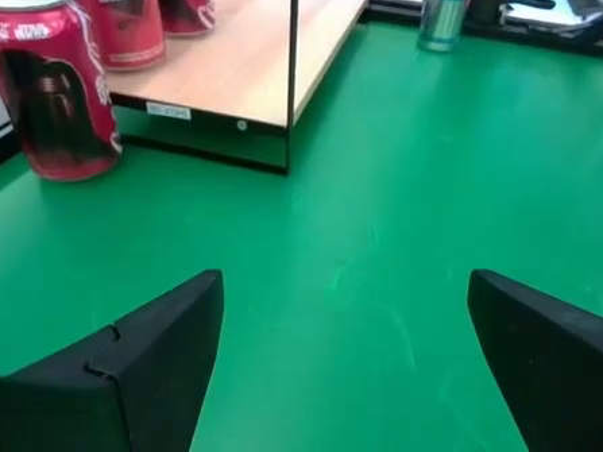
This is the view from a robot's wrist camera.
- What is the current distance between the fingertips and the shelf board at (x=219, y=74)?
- 30.2 cm
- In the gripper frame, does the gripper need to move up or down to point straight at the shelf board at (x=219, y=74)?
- up
